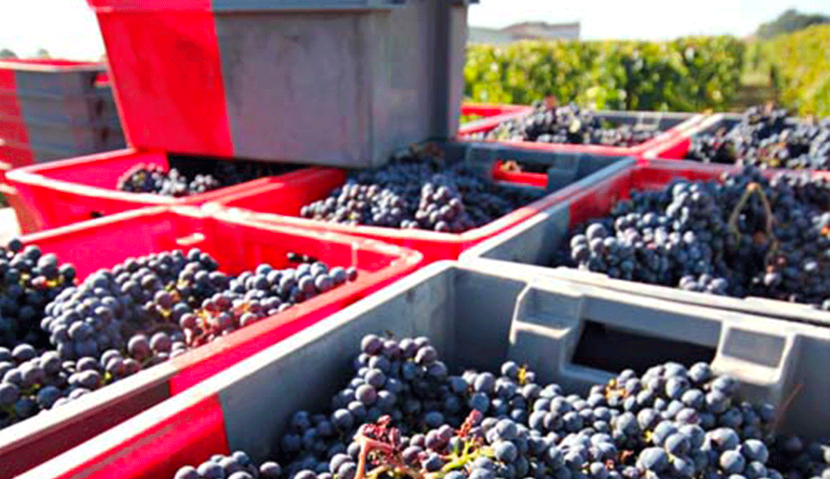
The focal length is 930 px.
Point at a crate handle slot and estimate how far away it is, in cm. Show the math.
Position in the image: (603, 333)
Opposite edges: (510, 328), (719, 338)
Size in pixels = sqrt((719 - 510)^2 + (338 - 328)^2) = 209 px
Physical size ≈ 15.6 cm
Distance from the camera = focal length * physical size / size in pixels = 930 * 15.6 / 209 = 69.4 cm
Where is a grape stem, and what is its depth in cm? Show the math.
Position in the image: (766, 211)
Opposite edges: (746, 186), (768, 262)
Size in pixels = sqrt((768 - 746)^2 + (262 - 186)^2) = 79 px
Physical size ≈ 7.7 cm
Distance from the camera = focal length * physical size / size in pixels = 930 * 7.7 / 79 = 90.6 cm
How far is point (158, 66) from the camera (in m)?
1.10
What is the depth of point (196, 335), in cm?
69.1
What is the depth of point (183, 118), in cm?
110.8
